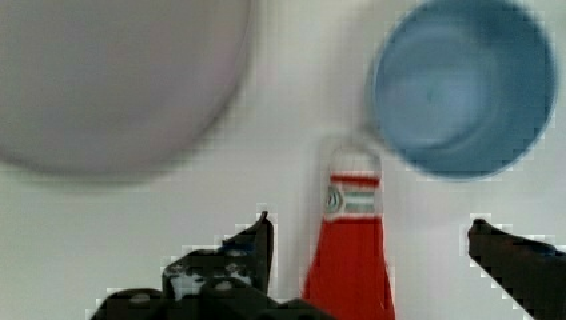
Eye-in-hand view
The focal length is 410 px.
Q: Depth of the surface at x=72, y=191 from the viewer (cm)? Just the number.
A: 27.3
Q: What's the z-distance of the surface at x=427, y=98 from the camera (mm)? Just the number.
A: 275
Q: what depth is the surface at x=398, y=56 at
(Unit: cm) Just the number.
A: 27.0
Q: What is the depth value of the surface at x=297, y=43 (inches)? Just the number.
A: 11.0
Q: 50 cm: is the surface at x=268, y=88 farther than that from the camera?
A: no
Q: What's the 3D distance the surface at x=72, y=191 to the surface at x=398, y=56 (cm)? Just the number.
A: 23.2
